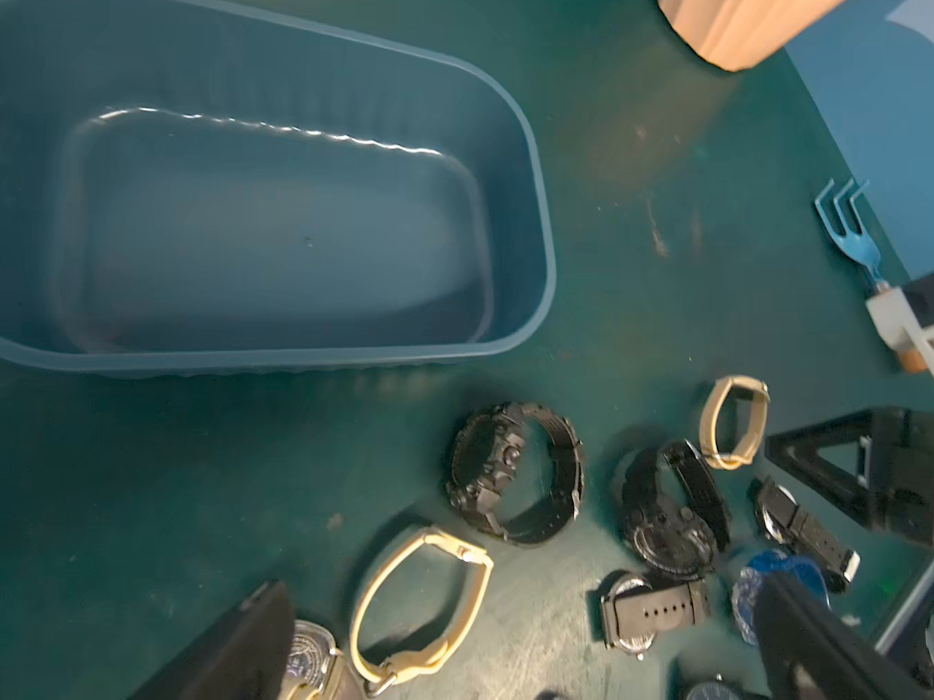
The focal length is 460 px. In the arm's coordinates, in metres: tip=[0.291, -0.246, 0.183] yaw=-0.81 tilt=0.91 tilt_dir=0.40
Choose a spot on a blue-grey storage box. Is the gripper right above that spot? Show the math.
Blue-grey storage box: at (210, 185)
Going straight down, the gripper lands at: (387, 528)
Gap right in the picture ~ -0.109 m
Gap up in the picture ~ 0.160 m
Picture right, in the arm's axes = (cos(yaw), sin(yaw)) = (cos(-0.81), sin(-0.81)) = (0.689, -0.724)
Picture up, in the arm's axes = (-sin(yaw), cos(yaw)) = (0.724, 0.689)
Move = gap right * picture right + gap up * picture up = -0.109 * (0.689, -0.724) + 0.160 * (0.724, 0.689) = (0.041, 0.189) m
Goal = tip + move = (0.291, -0.246) + (0.041, 0.189) = (0.332, -0.057) m
Length of the move = sqrt(0.041**2 + 0.189**2) = 0.193 m
Lined up (within 0.02 m)? 0.193 >= 0.02, so no
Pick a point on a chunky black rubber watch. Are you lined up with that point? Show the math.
Chunky black rubber watch: at (492, 438)
Going straight down, the gripper lands at: (387, 528)
Gap right in the picture ~ 0.042 m
Gap up in the picture ~ 0.040 m
Picture right, in the arm's axes = (cos(yaw), sin(yaw)) = (cos(-0.81), sin(-0.81)) = (0.689, -0.724)
Picture up, in the arm's axes = (-sin(yaw), cos(yaw)) = (0.724, 0.689)
Move = gap right * picture right + gap up * picture up = 0.042 * (0.689, -0.724) + 0.040 * (0.724, 0.689) = (0.058, -0.003) m
Goal = tip + move = (0.291, -0.246) + (0.058, -0.003) = (0.349, -0.249) m
Length of the move = sqrt(0.058**2 + (-0.003)**2) = 0.058 m
Lined up (within 0.02 m)? 0.058 >= 0.02, so no
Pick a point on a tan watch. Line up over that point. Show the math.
Tan watch: at (746, 386)
Going straight down, the gripper lands at: (387, 528)
Gap right in the picture ~ 0.257 m
Gap up in the picture ~ 0.087 m
Picture right, in the arm's axes = (cos(yaw), sin(yaw)) = (cos(-0.81), sin(-0.81)) = (0.689, -0.724)
Picture up, in the arm's axes = (-sin(yaw), cos(yaw)) = (0.724, 0.689)
Move = gap right * picture right + gap up * picture up = 0.257 * (0.689, -0.724) + 0.087 * (0.724, 0.689) = (0.240, -0.126) m
Goal = tip + move = (0.291, -0.246) + (0.240, -0.126) = (0.531, -0.372) m
Length of the move = sqrt(0.240**2 + (-0.126)**2) = 0.271 m
Lined up already (within 0.02 m)? 0.271 >= 0.02, so no
